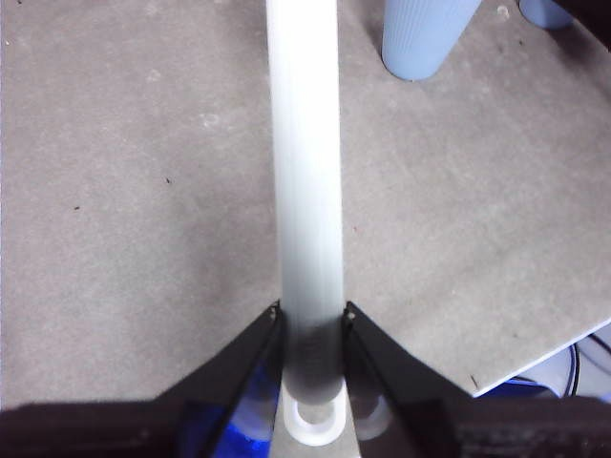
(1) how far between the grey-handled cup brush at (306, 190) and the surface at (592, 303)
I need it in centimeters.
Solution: 31.2 centimeters.
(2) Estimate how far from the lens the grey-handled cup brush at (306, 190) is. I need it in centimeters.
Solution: 11.1 centimeters.
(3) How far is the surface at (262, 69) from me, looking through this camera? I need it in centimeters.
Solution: 39.9 centimeters.
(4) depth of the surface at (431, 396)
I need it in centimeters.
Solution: 7.9 centimeters.
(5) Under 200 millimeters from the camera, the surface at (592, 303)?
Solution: No.
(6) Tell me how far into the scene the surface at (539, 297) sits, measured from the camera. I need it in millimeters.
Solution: 330 millimeters.
